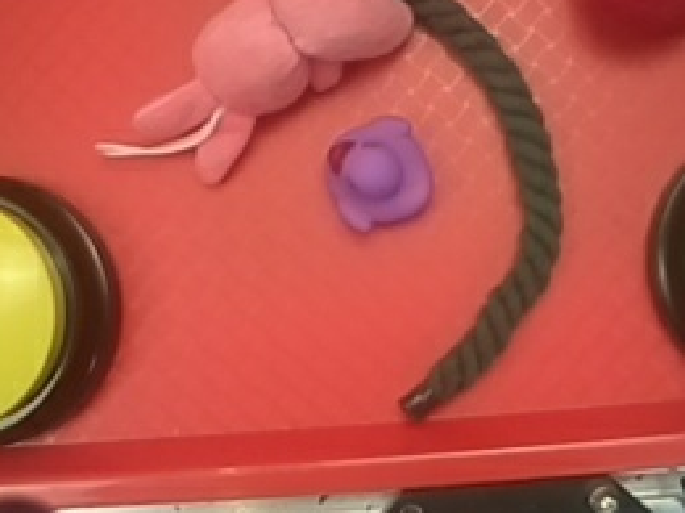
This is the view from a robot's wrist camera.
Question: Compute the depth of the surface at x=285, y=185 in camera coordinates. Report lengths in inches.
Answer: That's 11.3in.

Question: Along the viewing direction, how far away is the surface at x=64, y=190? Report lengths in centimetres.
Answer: Somewhere near 29.2cm.

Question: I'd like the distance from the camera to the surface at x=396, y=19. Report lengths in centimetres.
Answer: I'd estimate 26.3cm.

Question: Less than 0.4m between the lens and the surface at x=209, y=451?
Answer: yes

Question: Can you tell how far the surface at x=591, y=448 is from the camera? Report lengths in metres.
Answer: I'd estimate 0.264m.

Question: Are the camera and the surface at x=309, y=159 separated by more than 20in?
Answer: no

